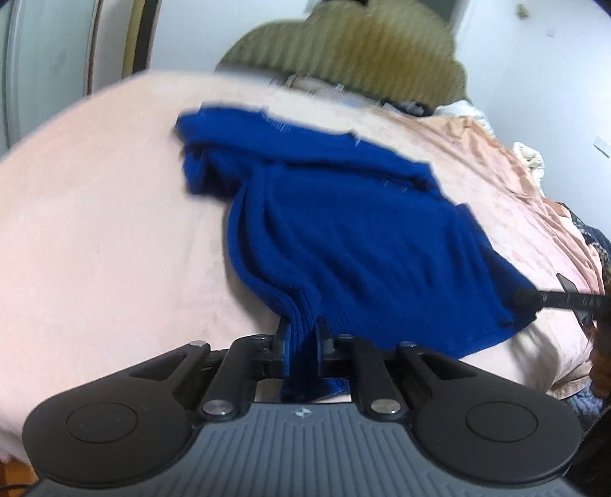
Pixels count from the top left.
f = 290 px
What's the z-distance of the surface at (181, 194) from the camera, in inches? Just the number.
9.6
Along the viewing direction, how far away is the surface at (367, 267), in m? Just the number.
0.223
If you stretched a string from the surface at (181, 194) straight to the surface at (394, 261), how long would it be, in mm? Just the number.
199
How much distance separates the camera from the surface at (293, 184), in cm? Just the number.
28.4
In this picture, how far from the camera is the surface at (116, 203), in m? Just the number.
0.207
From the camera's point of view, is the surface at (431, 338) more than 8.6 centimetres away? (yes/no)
yes
